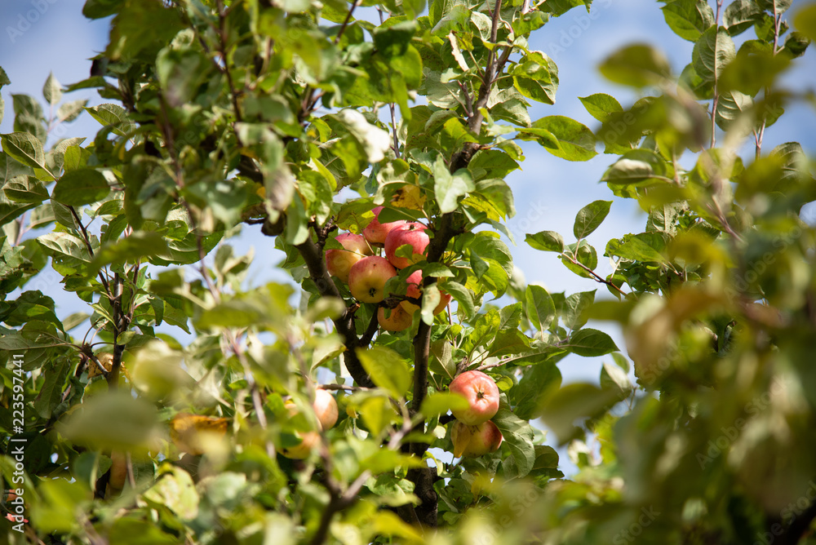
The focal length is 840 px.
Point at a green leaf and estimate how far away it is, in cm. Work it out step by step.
Location: (112, 422)
Opposite edges: (58, 426), (157, 418)
Size in pixels = √((157 - 58)² + (426 - 418)²) = 99 px
Physical size ≈ 7.2 cm
Distance = focal length × physical size / size in pixels = 840 × 7.2 / 99 = 61.1 cm
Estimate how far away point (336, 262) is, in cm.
116.3
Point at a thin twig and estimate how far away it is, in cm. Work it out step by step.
Location: (592, 272)
Opposite edges: (561, 253), (627, 294)
Size in pixels = √((627 - 561)² + (294 - 253)²) = 78 px
Physical size ≈ 10.4 cm
Distance = focal length × physical size / size in pixels = 840 × 10.4 / 78 = 112.0 cm
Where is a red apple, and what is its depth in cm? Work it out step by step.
Location: (476, 397)
Opposite edges: (470, 371), (481, 423)
Size in pixels = √((481 - 470)² + (423 - 371)²) = 53 px
Physical size ≈ 6.4 cm
Distance = focal length × physical size / size in pixels = 840 × 6.4 / 53 = 101.4 cm
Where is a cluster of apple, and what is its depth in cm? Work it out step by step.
Location: (381, 268)
Opposite edges: (361, 234), (412, 321)
Size in pixels = √((412 - 361)² + (321 - 234)²) = 101 px
Physical size ≈ 13.2 cm
Distance = focal length × physical size / size in pixels = 840 × 13.2 / 101 = 109.8 cm
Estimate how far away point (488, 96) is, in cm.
105.4
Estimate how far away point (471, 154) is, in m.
1.004
